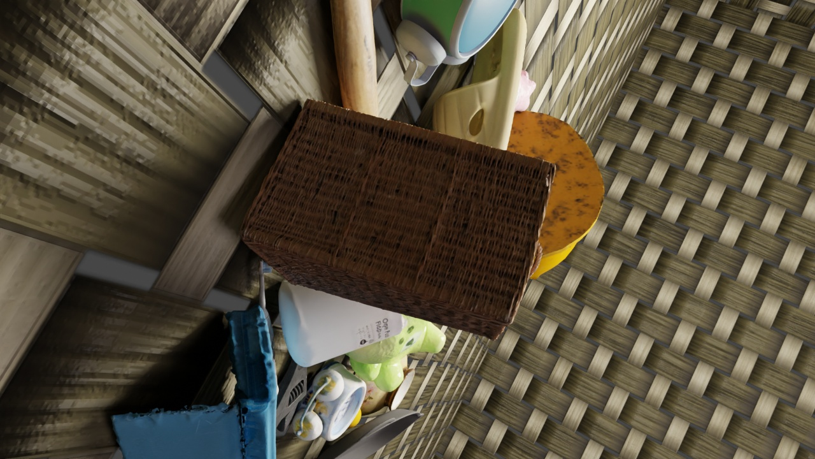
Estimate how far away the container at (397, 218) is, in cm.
43.2
